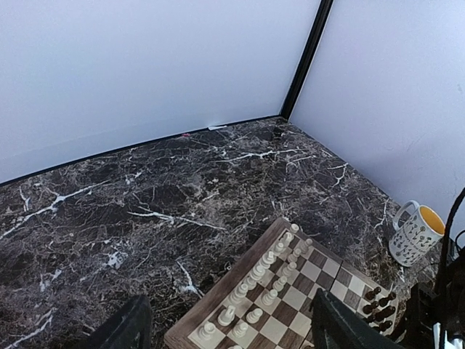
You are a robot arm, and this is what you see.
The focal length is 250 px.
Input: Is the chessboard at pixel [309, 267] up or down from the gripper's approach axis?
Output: Down.
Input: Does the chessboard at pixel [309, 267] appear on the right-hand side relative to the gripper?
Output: Yes.
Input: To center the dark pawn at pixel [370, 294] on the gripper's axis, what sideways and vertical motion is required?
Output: 23.7 centimetres right, then 23.0 centimetres down.
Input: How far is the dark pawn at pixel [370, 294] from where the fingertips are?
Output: 36.9 centimetres.
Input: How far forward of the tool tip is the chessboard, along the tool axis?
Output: 21.5 centimetres.
